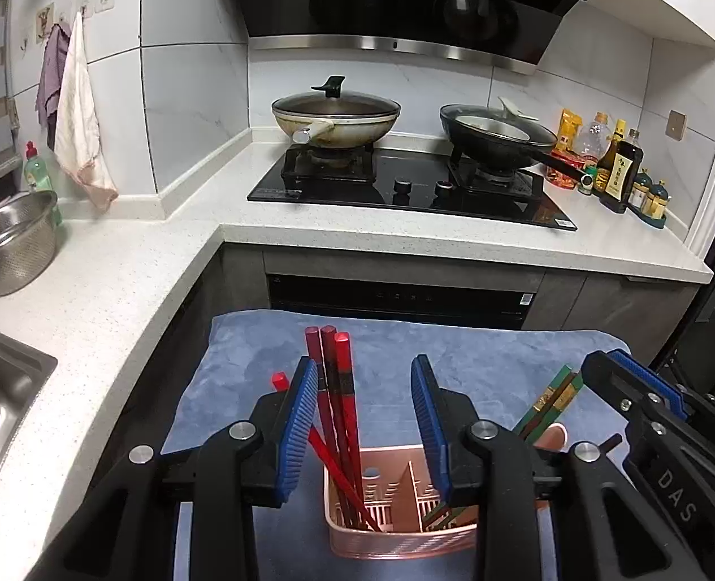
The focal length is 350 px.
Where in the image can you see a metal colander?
(10, 243)

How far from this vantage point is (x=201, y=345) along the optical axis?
612 mm

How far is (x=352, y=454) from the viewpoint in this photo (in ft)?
0.68

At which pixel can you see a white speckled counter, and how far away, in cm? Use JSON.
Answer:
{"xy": [96, 297], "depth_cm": 43.8}

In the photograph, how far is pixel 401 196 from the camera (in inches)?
29.51

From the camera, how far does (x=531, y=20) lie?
0.65 meters

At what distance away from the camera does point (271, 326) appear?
0.51 m

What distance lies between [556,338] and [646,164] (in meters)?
1.02

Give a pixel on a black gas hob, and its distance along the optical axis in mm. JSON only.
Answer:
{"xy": [407, 184], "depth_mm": 724}

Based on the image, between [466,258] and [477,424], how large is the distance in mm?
606

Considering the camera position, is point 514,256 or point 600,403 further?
point 514,256

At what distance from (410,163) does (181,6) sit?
74.5cm

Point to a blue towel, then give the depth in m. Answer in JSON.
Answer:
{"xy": [475, 354], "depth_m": 0.482}

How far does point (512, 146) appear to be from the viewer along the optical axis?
68.8 centimetres

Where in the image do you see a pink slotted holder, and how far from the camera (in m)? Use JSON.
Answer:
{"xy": [400, 520], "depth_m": 0.276}

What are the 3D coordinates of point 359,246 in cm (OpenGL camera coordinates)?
(0.3, 8.3, -64.6)

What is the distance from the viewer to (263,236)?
2.109 feet

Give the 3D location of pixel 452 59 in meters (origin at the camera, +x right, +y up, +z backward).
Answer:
(0.298, 0.722, -0.888)

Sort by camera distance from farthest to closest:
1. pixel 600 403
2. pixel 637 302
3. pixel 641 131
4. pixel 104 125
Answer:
1. pixel 641 131
2. pixel 637 302
3. pixel 104 125
4. pixel 600 403

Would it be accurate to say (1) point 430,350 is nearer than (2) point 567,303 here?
Yes

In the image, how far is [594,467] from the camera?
0.06m

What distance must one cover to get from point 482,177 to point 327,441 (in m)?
0.83

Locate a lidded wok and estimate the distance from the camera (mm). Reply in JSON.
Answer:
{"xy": [335, 117], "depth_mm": 683}
